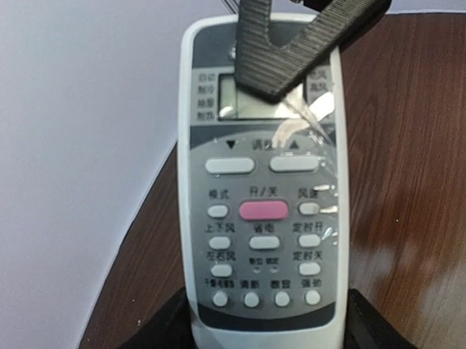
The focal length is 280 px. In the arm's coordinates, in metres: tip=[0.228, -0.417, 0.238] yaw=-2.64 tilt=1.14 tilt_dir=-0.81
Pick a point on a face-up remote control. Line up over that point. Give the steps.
Face-up remote control: at (264, 190)
Where the gripper would land: (268, 303)
Gap right in the picture ≈ 0.018 m
Gap up in the picture ≈ 0.027 m
Picture right, in the arm's axes = (cos(yaw), sin(yaw)) = (cos(-2.64), sin(-2.64)) = (-0.877, -0.481)
Picture up, in the arm's axes = (-sin(yaw), cos(yaw)) = (0.481, -0.877)
Move = gap right · picture right + gap up · picture up = 0.018 · (-0.877, -0.481) + 0.027 · (0.481, -0.877) = (-0.003, -0.032) m
Goal = tip + move = (0.228, -0.417) + (-0.003, -0.032) = (0.225, -0.449) m
Length of the move = √((-0.003)² + (-0.032)²) = 0.032 m
Already lined up (within 0.02 m)? 0.032 ≥ 0.02, so no
